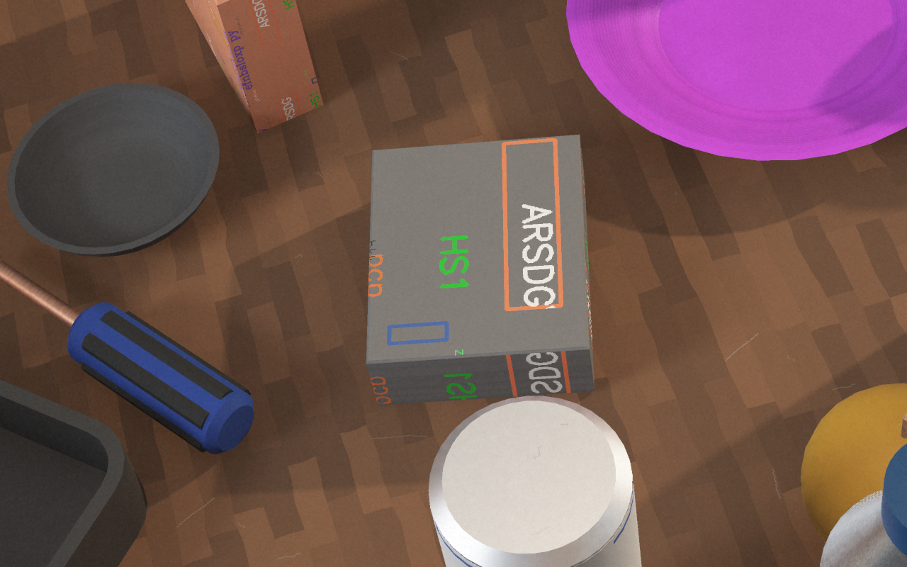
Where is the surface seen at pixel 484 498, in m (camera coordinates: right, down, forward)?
(0.008, 0.055, 0.520)

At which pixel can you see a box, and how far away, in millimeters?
(479, 271), 692 millimeters

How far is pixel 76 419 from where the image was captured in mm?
674

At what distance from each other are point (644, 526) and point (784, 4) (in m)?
0.227

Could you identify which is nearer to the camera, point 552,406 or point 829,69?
point 552,406

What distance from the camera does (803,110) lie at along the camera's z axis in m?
0.743

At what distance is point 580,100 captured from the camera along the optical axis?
766mm

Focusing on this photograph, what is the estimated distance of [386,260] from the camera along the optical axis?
69.9 centimetres

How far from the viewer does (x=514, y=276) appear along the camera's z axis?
0.689 m

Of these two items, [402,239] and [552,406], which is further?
[402,239]

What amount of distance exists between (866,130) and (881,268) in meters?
0.051

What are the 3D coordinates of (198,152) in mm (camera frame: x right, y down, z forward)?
(-95, -49, 759)

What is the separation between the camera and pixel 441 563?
0.662 meters

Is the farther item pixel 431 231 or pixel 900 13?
pixel 900 13

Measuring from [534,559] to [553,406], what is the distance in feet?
0.145

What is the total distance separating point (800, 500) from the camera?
0.659 meters

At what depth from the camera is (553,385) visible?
688 millimetres

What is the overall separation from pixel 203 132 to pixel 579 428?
275 millimetres
